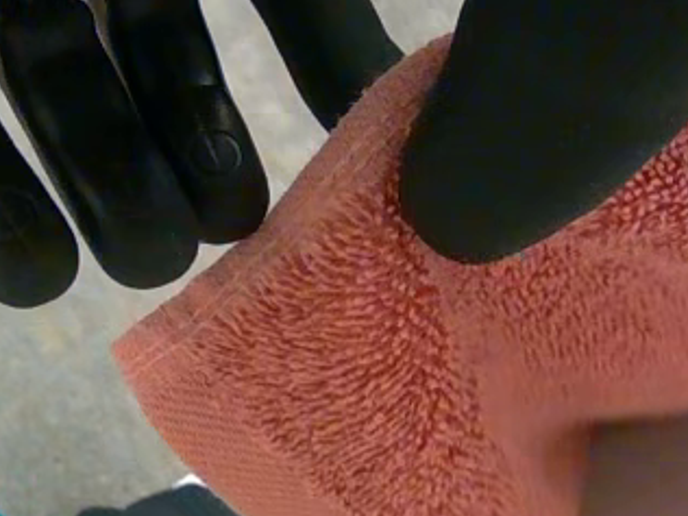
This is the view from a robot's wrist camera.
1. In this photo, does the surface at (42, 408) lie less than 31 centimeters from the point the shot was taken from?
No
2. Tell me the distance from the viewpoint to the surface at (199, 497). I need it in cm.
Estimated at 46.1 centimeters.
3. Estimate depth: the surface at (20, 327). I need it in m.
It's roughly 0.572 meters from the lens.
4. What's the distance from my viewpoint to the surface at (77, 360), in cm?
58.8 centimeters.
